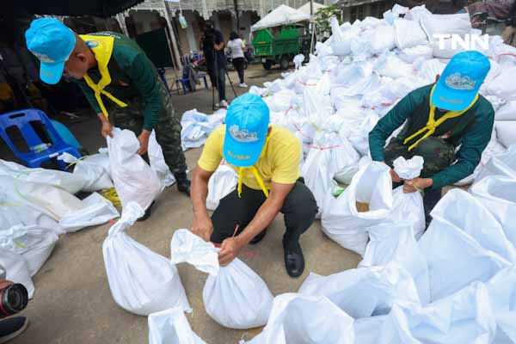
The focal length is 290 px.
the blue cap at [245, 130] width across: 0.5 ft
range the black shoe at [294, 261] to the blue cap at [245, 130]: 2.7 ft
the man in dark green shirt at [113, 85] est. width: 1.4 ft
the black shoe at [294, 261] grasp width: 0.3 ft
the plastic woven sack at [139, 271] range from camera: 4.1 ft
